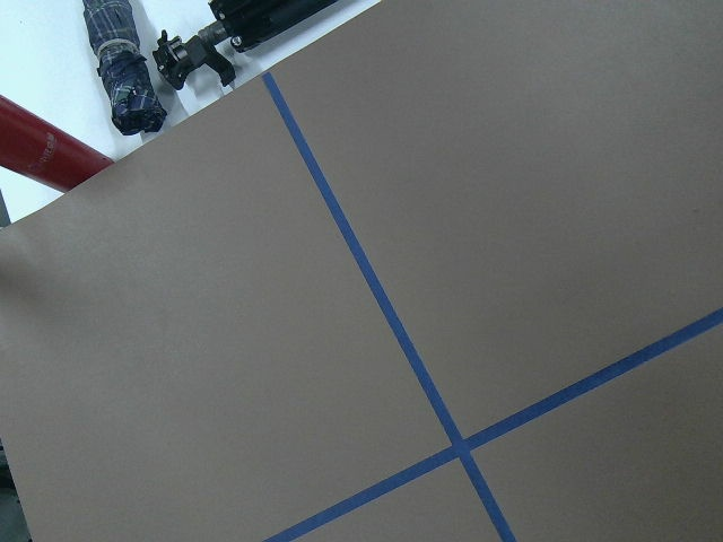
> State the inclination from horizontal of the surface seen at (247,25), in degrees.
51
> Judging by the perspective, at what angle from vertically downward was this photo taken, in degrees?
15
